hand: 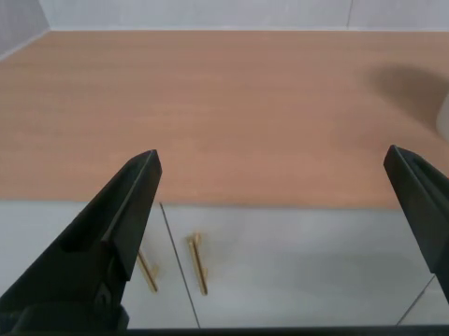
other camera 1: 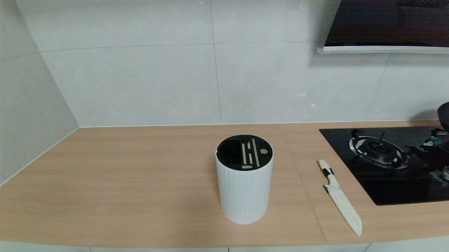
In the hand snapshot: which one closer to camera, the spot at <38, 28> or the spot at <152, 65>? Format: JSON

{"answer": "spot at <152, 65>"}

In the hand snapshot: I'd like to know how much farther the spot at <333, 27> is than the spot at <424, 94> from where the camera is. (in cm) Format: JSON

{"answer_cm": 26.7}

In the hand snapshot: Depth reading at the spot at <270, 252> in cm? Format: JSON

{"answer_cm": 41.5}

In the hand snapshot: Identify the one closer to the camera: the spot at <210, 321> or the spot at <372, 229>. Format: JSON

{"answer": "spot at <372, 229>"}

